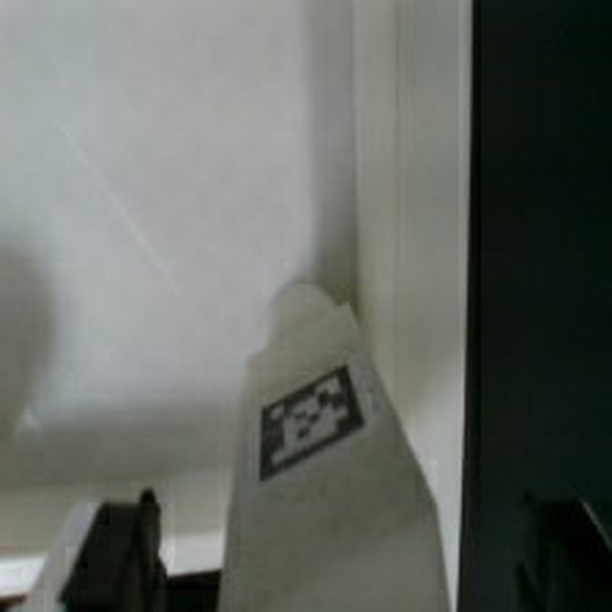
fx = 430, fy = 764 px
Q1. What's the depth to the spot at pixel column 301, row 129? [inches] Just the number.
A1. 5.6

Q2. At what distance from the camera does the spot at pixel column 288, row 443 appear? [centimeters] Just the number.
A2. 9.2

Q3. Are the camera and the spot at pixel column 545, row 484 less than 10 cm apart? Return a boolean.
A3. false

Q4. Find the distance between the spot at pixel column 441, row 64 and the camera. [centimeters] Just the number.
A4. 11.8

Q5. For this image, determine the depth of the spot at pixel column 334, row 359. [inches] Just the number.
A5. 4.4

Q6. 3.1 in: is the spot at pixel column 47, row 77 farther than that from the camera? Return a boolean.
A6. true

